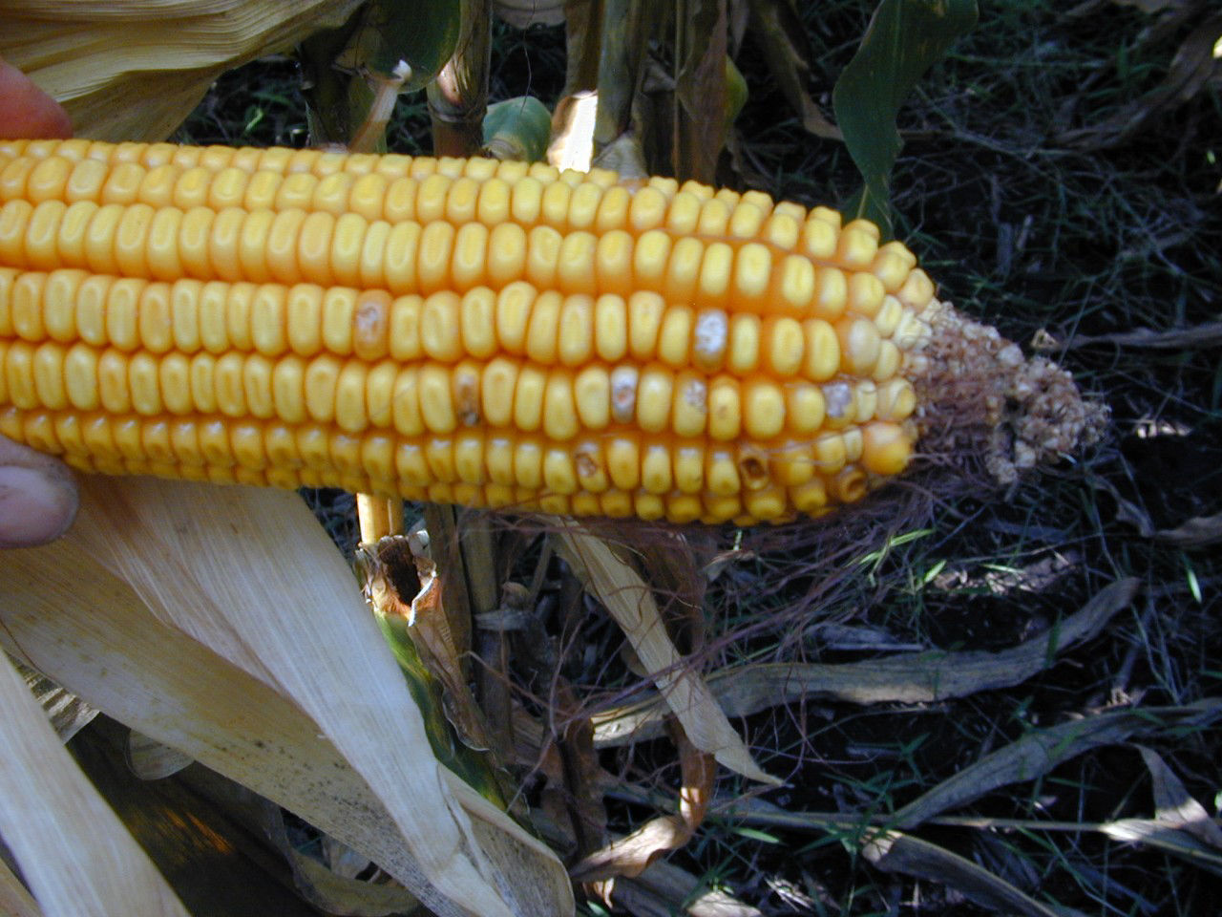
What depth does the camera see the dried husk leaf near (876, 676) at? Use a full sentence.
The z-distance from the camera to the dried husk leaf near (876, 676) is 0.593 meters.
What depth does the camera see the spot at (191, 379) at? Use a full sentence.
The z-distance from the camera to the spot at (191, 379) is 0.360 meters.
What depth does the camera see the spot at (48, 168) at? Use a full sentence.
The z-distance from the camera to the spot at (48, 168) is 0.375 meters.
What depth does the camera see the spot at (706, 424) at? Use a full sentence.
The z-distance from the camera to the spot at (706, 424) is 0.342 meters.
